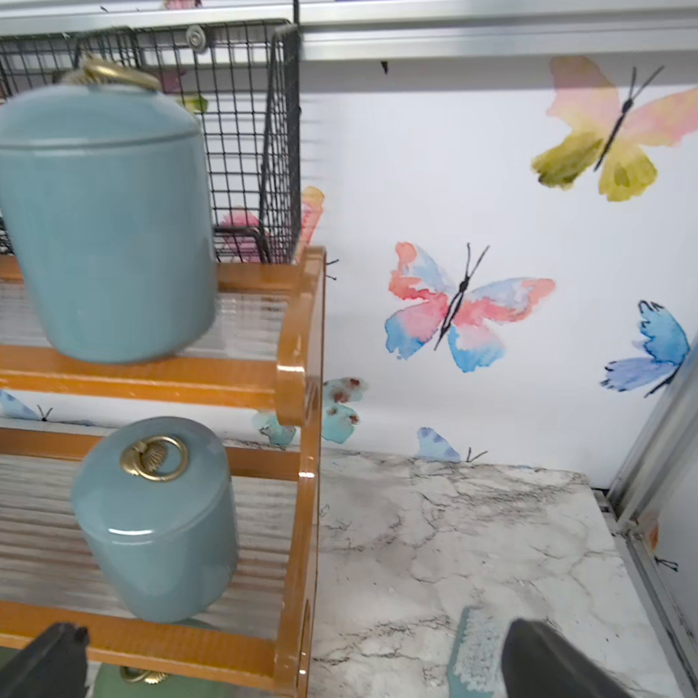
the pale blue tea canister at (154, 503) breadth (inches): 2.7
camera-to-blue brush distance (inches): 14.4
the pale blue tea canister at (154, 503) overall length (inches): 3.8
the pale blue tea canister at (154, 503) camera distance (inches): 7.7
